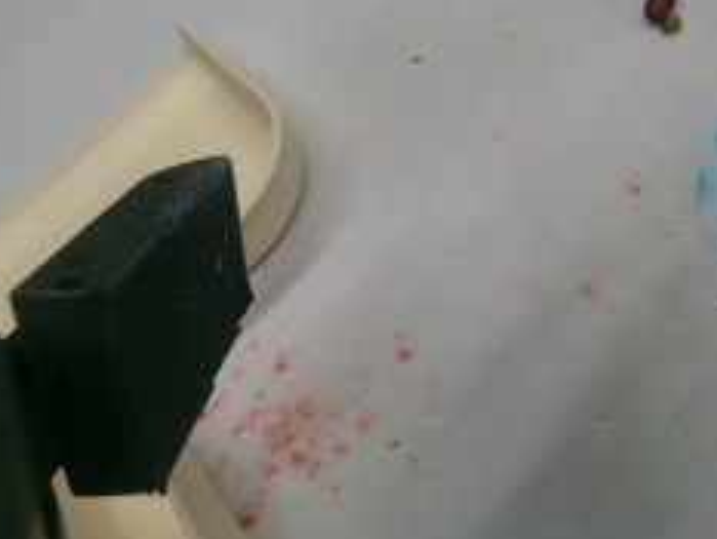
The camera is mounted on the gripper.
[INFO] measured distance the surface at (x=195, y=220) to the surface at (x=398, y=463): 0.081 metres
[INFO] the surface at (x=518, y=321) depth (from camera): 0.153 metres
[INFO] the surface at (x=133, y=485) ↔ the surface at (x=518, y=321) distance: 0.096 metres
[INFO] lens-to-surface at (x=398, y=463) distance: 0.149 metres
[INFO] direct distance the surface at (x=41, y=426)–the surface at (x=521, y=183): 0.127 metres
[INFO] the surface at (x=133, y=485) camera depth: 0.082 metres
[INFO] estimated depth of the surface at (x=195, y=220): 0.093 metres
